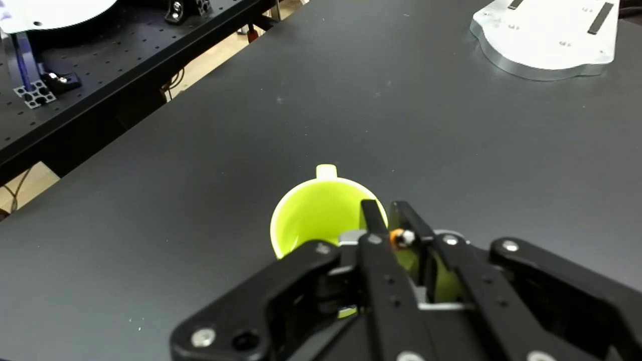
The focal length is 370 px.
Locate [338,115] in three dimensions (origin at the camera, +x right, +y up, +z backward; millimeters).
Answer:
(20, 85, -464)

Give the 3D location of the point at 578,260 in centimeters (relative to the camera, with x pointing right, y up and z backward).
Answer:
(23.9, -7.4, -34.4)

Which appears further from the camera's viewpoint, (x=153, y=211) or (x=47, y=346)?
(x=153, y=211)

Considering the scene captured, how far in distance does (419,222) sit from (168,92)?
527 mm

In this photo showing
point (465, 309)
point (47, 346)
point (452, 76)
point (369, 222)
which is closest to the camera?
point (465, 309)

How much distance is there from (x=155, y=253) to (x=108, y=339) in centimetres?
8.2

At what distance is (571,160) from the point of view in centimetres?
41.0

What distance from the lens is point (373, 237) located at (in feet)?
0.423

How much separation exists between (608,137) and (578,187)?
0.093m

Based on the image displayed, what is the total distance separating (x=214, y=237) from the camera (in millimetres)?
371

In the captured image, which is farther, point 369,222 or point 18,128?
point 18,128

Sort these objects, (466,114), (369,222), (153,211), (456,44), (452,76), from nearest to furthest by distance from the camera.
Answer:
1. (369,222)
2. (153,211)
3. (466,114)
4. (452,76)
5. (456,44)

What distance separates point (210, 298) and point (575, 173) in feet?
1.311

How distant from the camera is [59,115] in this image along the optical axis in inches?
17.29

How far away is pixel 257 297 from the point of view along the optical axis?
0.096m

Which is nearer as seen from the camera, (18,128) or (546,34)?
(18,128)

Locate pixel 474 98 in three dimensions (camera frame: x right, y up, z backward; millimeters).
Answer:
(194, 108, -472)

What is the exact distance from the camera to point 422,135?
43.9 centimetres

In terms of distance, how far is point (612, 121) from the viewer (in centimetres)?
44.1

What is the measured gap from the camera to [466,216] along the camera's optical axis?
37.5 cm

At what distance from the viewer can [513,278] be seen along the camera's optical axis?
114 millimetres

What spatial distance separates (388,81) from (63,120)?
0.410 m

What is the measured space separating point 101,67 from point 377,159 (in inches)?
15.05
